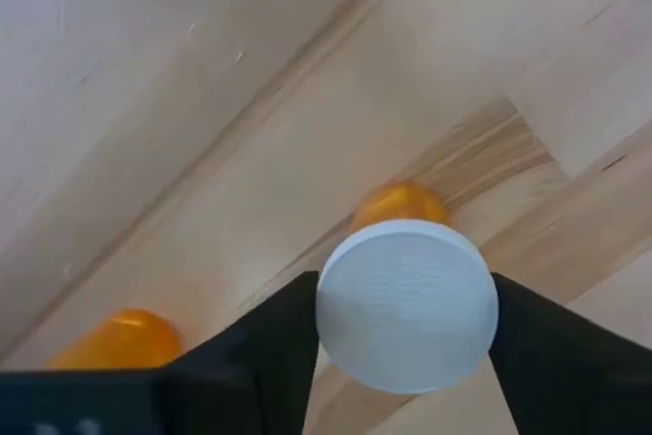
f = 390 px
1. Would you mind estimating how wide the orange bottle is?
4.3 cm
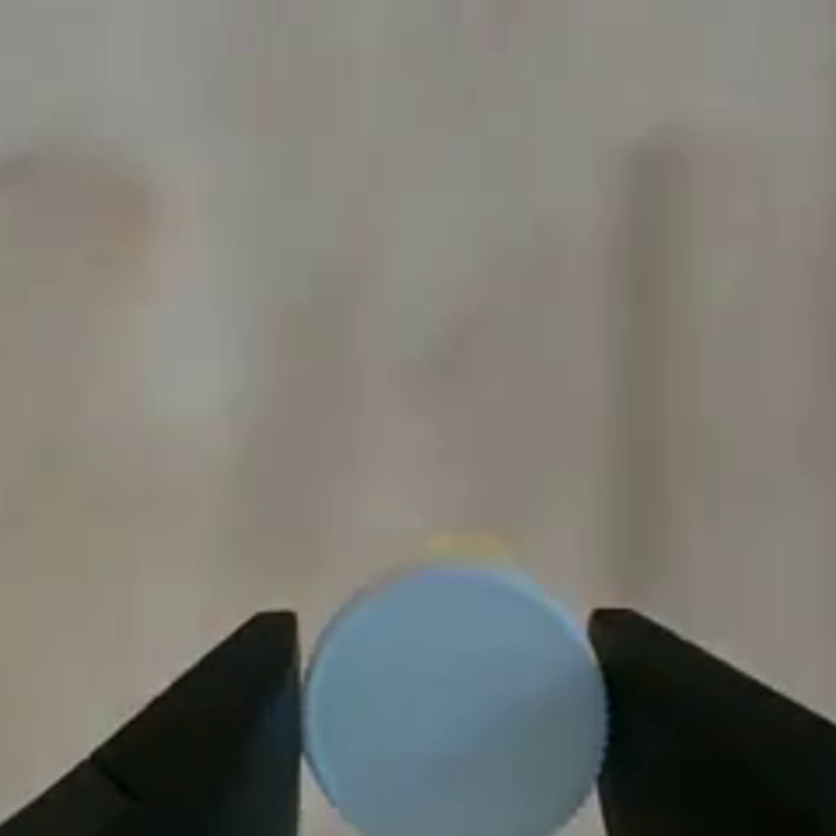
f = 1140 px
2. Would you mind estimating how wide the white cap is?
2.7 cm
